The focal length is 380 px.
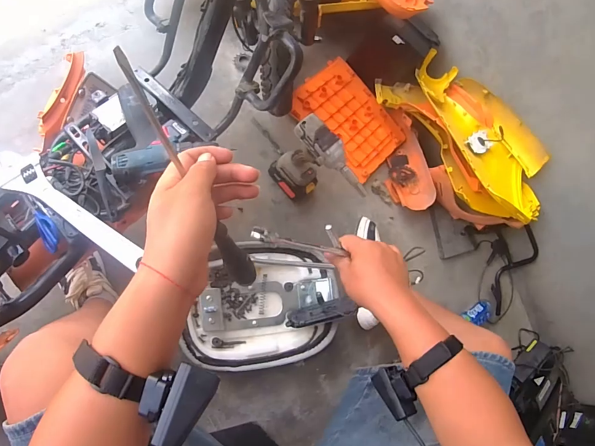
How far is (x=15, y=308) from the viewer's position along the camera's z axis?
0.451 m

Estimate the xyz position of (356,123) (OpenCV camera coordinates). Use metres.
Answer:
(0.178, -0.297, 1.098)

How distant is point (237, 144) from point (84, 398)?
0.781m

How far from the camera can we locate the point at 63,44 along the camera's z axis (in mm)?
797

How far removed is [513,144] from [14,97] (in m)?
1.402

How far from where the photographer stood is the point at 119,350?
240 millimetres

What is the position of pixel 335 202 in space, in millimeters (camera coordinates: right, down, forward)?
(102, -55, 1023)

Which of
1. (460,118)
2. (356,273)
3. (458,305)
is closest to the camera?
(356,273)

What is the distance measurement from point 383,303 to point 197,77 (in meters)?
0.525

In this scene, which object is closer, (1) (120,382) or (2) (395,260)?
(1) (120,382)

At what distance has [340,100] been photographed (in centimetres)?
109.6

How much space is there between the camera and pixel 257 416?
0.830 m

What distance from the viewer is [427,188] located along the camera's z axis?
108.5 centimetres

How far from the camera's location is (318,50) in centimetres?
111.9

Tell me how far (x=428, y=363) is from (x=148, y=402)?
0.280 meters

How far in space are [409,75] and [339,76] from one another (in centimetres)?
21.9

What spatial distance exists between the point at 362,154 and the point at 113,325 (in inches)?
36.97

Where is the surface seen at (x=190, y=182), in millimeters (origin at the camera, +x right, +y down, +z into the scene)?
(-83, -32, 286)

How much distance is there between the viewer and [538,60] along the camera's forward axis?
0.837 metres

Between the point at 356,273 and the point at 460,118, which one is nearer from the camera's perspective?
the point at 356,273

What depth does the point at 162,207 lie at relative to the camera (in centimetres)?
27.7

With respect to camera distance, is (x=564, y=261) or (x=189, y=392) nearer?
(x=189, y=392)

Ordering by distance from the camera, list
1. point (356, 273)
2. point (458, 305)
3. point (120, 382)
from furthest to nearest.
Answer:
point (458, 305)
point (356, 273)
point (120, 382)
